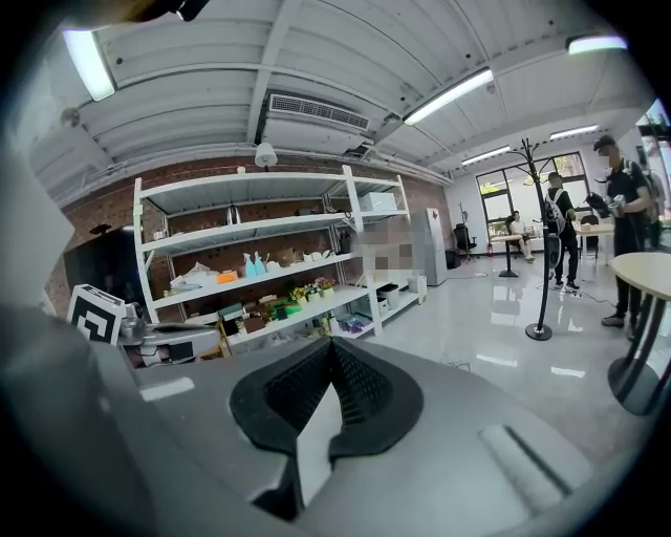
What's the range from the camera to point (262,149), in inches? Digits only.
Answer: 43.6
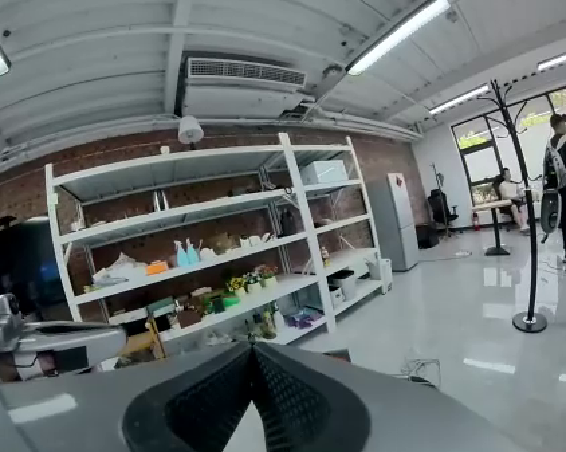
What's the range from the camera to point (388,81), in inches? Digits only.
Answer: 102.8
